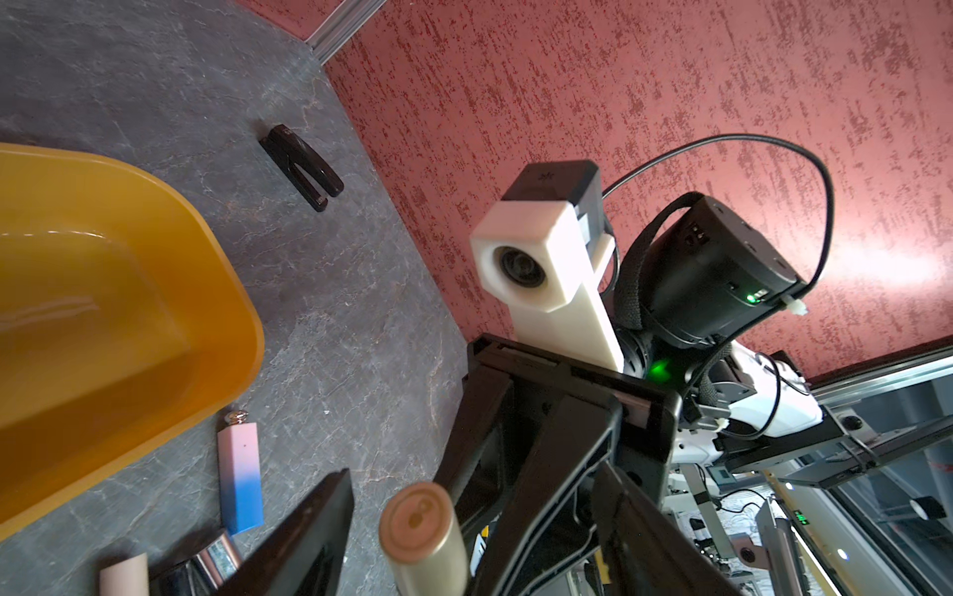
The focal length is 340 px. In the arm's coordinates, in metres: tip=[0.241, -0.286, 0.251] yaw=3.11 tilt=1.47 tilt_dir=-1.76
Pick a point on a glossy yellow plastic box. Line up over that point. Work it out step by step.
Glossy yellow plastic box: pixel (130, 326)
Spot straight below the gripper: (452, 492)
Offset right in the image: about -0.081 m
Offset up in the image: about 0.133 m
Image right, in the arm's axes = (cos(yaw), sin(yaw)) = (cos(3.11), sin(3.11)) = (-1.000, 0.032)
Image up, in the arm's axes = (-sin(yaw), cos(yaw)) = (-0.032, -1.000)
Move = offset right * image right + offset up * image up = -0.081 * (-1.000, 0.032) + 0.133 * (-0.032, -1.000) = (0.077, -0.136) m
Goal = tip + move = (0.241, -0.286) + (0.077, -0.136) = (0.318, -0.422) m
Distance to move = sqrt(0.077^2 + (-0.136)^2) = 0.156 m
Lined up before moving (within 0.02 m)? 0.156 >= 0.02, so no
